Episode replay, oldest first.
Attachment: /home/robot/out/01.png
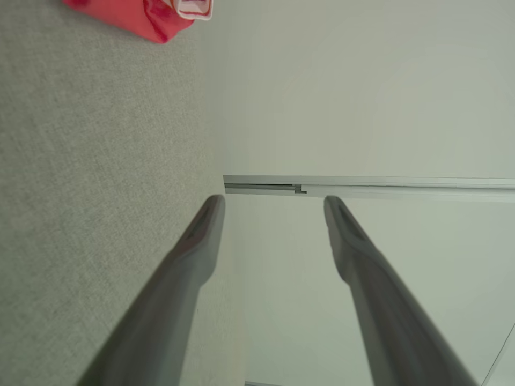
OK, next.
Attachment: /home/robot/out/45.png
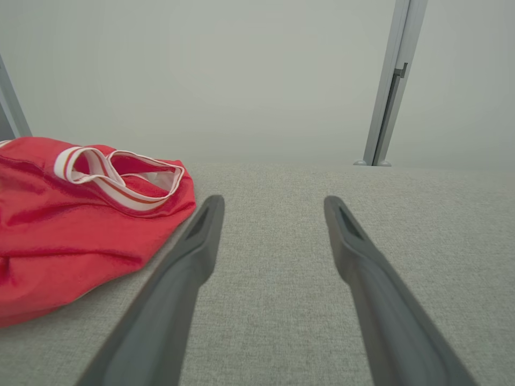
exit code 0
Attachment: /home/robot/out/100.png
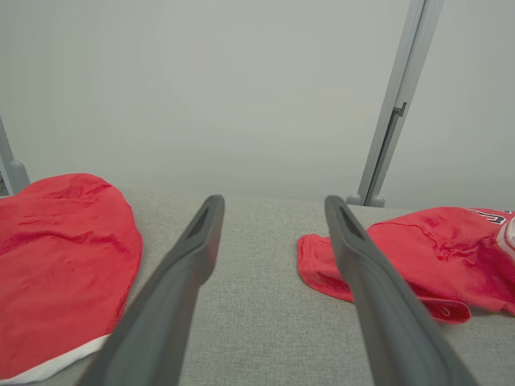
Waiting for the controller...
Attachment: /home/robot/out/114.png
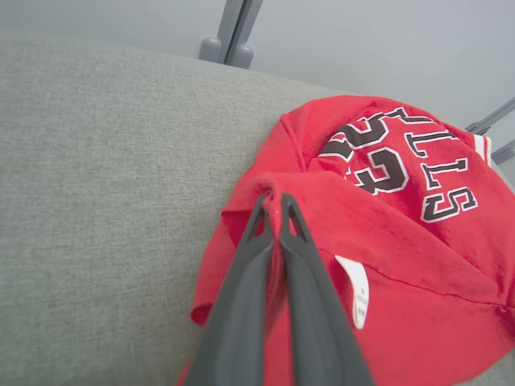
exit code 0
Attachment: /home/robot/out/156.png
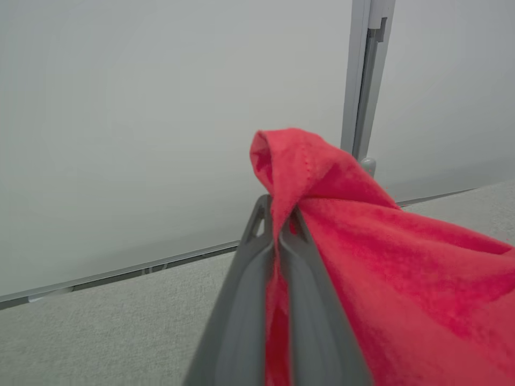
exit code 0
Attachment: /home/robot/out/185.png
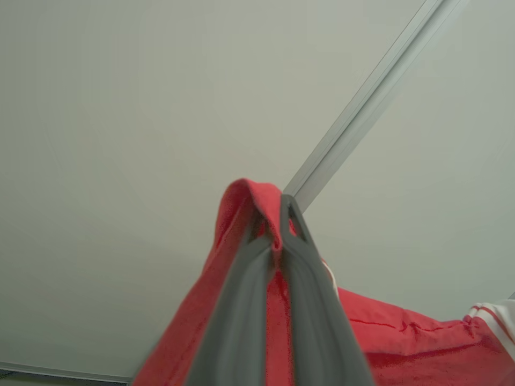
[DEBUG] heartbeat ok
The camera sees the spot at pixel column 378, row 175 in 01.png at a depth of 69.2 cm.
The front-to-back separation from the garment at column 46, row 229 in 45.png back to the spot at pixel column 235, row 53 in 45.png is 40.5 cm.
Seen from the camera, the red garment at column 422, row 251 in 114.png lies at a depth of 18.0 cm.
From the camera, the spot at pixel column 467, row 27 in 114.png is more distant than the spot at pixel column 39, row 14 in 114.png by 14.8 cm.
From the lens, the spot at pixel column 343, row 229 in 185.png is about 55.8 cm away.
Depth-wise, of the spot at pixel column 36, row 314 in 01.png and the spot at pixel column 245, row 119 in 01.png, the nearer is the spot at pixel column 36, row 314 in 01.png.
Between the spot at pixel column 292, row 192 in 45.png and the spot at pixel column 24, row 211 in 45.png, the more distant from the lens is the spot at pixel column 292, row 192 in 45.png.
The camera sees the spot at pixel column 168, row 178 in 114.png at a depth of 17.1 cm.
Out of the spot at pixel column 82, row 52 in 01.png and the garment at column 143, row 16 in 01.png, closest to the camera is the spot at pixel column 82, row 52 in 01.png.
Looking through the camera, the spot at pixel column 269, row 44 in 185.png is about 36.9 cm away.
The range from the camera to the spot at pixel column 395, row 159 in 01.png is 66.4 cm.
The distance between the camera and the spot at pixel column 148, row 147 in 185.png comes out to 39.0 cm.
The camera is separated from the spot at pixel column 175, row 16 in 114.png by 46.5 cm.
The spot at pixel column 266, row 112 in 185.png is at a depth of 41.2 cm.
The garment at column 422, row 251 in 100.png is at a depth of 25.8 cm.
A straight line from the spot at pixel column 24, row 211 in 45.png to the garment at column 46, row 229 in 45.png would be 2.5 cm long.
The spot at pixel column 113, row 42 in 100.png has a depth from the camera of 60.5 cm.
